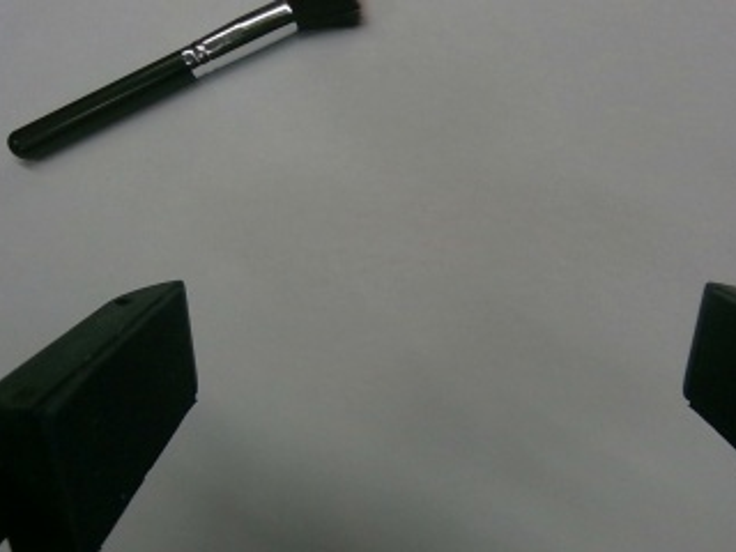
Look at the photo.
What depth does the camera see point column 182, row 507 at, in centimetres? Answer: 16.3 cm
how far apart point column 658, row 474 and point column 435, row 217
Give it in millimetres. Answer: 112 mm
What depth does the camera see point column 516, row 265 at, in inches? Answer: 6.9 in
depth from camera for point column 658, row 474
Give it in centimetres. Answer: 15.3 cm
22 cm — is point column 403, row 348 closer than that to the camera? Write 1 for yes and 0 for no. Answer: 1
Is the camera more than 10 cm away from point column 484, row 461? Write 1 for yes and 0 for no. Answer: 1
